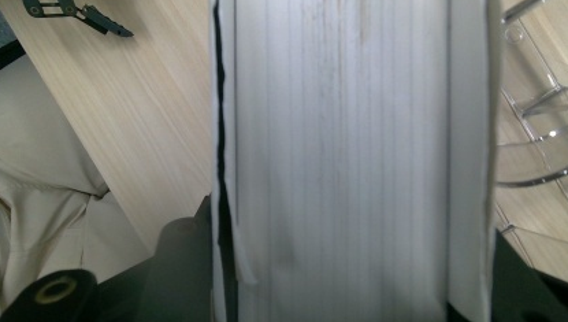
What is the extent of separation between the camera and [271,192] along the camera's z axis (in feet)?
0.221

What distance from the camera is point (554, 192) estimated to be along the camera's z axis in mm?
259

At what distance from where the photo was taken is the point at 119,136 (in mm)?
281

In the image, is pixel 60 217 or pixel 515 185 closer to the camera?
pixel 515 185

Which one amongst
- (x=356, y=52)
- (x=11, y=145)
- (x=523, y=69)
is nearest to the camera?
(x=356, y=52)

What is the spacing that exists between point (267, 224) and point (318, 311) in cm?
2.3

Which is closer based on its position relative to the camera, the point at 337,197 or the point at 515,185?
the point at 337,197

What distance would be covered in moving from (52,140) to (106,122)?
136 millimetres

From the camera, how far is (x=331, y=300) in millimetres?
67

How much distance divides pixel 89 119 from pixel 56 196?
0.511ft

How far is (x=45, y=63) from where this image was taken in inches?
11.12

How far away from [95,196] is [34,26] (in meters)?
0.223

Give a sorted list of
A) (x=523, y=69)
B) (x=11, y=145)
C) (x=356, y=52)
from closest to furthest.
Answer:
(x=356, y=52) < (x=523, y=69) < (x=11, y=145)

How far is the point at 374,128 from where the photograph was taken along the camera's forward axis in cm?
6.4

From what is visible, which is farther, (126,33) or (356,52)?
(126,33)

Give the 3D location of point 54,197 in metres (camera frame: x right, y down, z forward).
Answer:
(-0.285, 0.046, 0.365)

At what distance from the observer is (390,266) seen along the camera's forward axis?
0.065 metres

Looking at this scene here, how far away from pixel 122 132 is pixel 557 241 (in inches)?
15.98

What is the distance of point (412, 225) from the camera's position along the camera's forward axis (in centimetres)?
6.4

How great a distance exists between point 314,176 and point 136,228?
0.269 metres

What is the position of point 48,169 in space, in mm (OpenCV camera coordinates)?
(-288, 10, 361)

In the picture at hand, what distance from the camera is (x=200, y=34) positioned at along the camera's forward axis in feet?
0.899

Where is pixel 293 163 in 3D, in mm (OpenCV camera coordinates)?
(2, 1, 67)
